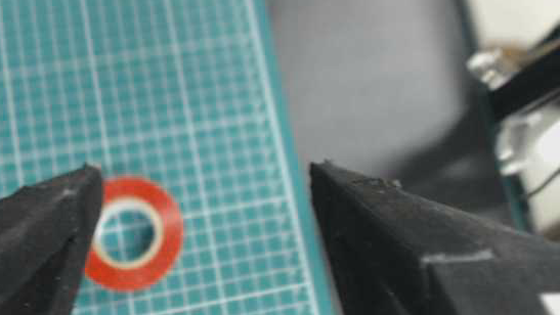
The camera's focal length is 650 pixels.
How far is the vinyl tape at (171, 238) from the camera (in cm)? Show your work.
True span ≈ 6.0 cm
Edge pixels: (126, 292), (150, 181)
Span in pixels = √((150 − 126)² + (292 − 181)²) = 114 px
Distance from the camera = focal length × true span ÷ span in pixels = 650 × 6.0 ÷ 114 = 34.2 cm
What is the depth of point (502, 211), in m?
0.39
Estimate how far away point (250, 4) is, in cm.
40.1
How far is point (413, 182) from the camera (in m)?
0.39
